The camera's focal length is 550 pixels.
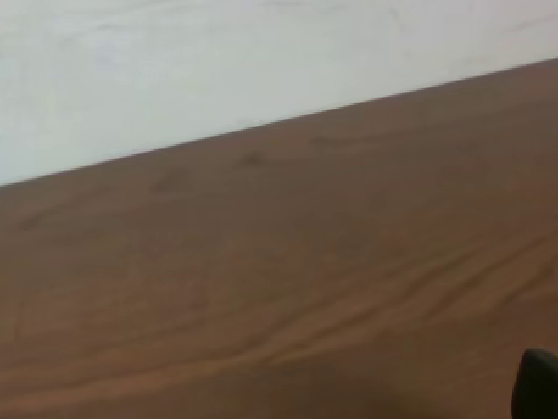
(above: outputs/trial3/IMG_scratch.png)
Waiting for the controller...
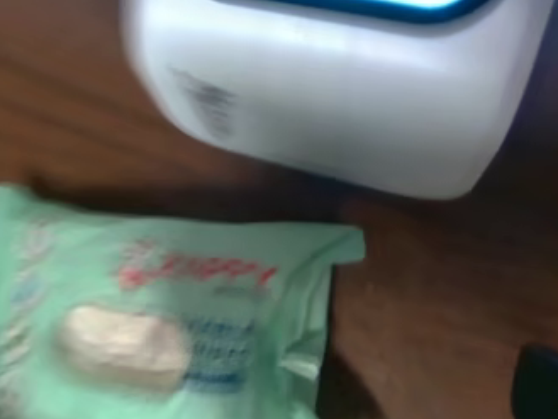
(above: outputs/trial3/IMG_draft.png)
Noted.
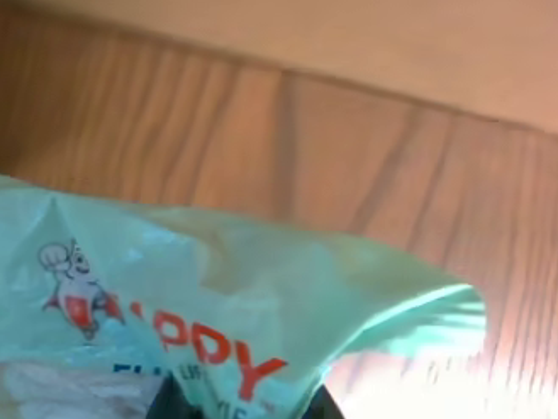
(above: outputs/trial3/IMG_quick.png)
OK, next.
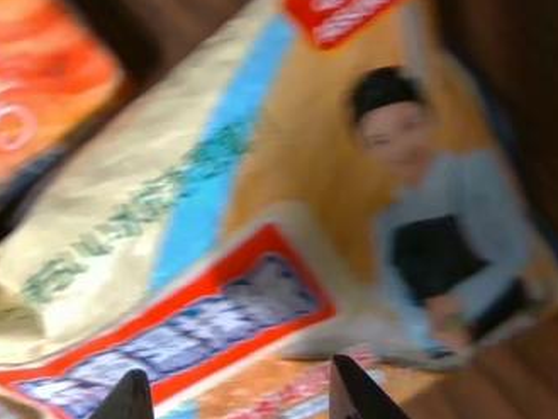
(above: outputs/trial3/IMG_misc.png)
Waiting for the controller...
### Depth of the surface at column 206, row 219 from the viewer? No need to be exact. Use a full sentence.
The range from the camera to the surface at column 206, row 219 is 12 centimeters.

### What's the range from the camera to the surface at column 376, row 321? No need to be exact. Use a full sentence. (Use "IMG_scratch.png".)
The camera sees the surface at column 376, row 321 at a depth of 33 centimeters.

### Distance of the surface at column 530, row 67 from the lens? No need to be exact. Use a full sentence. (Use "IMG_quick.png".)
Measured from the camera, the surface at column 530, row 67 is 20 centimeters away.

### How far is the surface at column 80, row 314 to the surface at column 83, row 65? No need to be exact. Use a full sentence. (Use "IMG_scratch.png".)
Taking depth into account, the surface at column 80, row 314 and the surface at column 83, row 65 are 27 centimeters apart.

